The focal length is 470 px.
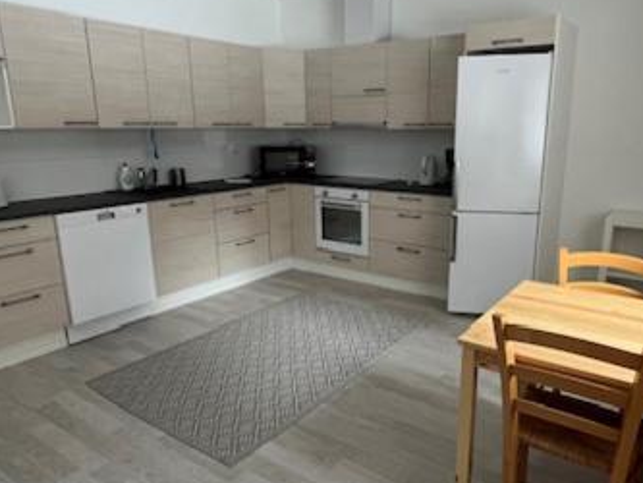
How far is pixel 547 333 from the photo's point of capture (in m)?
1.22

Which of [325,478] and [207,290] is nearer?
[325,478]

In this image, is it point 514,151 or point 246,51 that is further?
point 246,51

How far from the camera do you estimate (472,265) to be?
11.5 ft

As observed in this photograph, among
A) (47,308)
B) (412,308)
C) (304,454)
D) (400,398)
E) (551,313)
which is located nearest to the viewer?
(551,313)

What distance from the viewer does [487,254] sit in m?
3.44

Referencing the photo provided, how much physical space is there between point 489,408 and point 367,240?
2129mm

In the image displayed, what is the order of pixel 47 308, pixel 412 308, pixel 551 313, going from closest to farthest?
pixel 551 313 < pixel 47 308 < pixel 412 308

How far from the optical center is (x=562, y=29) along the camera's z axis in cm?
306

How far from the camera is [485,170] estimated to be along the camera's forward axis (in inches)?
131

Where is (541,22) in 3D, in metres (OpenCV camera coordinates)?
(1.47, -1.44, 3.00)

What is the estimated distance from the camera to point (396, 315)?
3.65m

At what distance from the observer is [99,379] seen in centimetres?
290

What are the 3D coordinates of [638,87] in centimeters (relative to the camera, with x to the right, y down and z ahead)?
(229, -110, 320)

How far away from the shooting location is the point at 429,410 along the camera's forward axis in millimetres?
2411

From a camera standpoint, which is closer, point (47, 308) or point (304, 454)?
point (304, 454)

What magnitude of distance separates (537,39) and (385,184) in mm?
1705

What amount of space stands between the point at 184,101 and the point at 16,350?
85.3 inches

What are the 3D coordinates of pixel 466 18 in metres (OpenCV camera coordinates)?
(1.24, -1.86, 3.88)

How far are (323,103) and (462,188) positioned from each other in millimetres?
1736

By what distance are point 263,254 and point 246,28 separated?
2.27 m

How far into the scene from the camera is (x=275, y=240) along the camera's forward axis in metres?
4.73

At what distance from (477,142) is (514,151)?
264 millimetres
